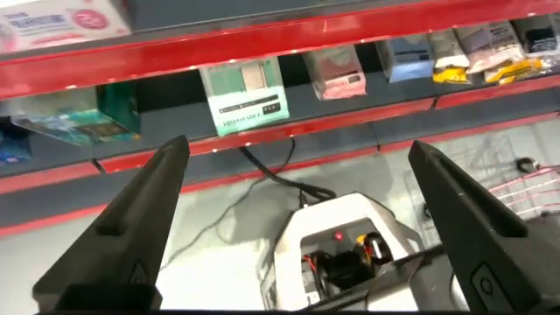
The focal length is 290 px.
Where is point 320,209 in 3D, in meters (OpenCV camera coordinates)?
(0.137, 0.146, 0.963)

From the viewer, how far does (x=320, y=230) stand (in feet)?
3.12

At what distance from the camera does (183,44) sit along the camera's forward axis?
273mm

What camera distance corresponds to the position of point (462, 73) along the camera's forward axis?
0.76 metres

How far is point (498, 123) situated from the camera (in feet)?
3.95

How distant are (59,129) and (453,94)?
0.91m

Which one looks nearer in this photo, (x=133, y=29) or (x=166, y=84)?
(x=133, y=29)

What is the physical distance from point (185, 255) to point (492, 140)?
1454 millimetres

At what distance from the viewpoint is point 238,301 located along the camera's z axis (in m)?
1.14

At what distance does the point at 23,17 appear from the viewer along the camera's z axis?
216mm

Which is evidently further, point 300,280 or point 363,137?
point 363,137

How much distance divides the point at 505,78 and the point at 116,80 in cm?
93.1

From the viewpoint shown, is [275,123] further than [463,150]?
No

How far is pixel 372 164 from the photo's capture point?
124.5 centimetres

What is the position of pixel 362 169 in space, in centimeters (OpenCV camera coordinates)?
(35.6, 1.5, 123.8)

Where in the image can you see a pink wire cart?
(535,189)

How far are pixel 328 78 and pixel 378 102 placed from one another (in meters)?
0.15

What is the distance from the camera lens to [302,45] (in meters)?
0.30
